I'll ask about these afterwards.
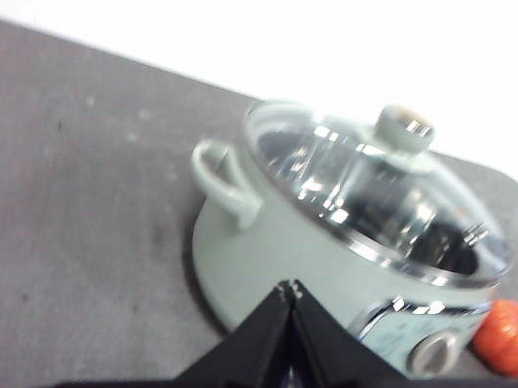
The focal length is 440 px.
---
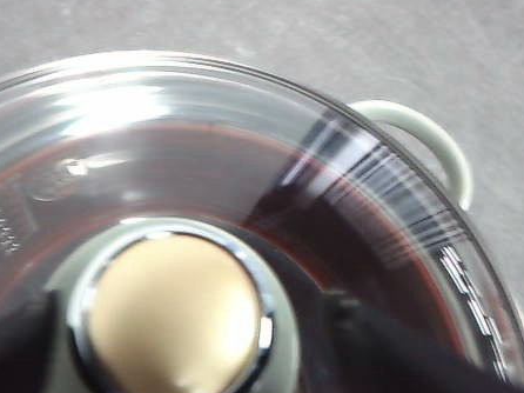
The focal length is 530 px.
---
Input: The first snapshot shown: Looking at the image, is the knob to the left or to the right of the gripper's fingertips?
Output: Right
